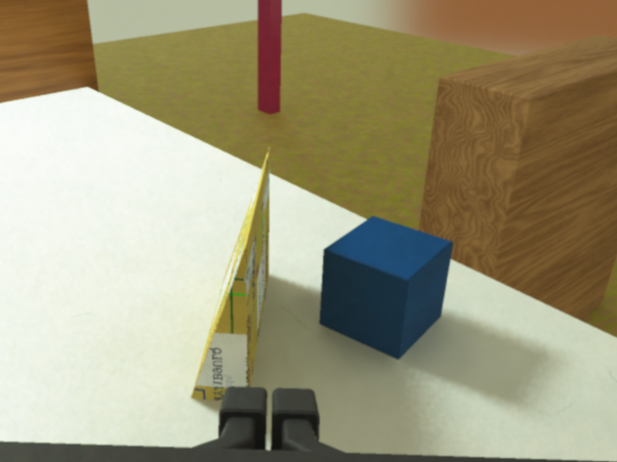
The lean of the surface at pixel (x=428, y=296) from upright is 0 deg.
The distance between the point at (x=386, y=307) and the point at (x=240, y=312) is 74 mm.
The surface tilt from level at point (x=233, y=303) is 90 deg.
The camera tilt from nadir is 62 deg.
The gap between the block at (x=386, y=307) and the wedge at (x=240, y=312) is 29 mm.
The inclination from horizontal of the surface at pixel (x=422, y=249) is 0 deg.
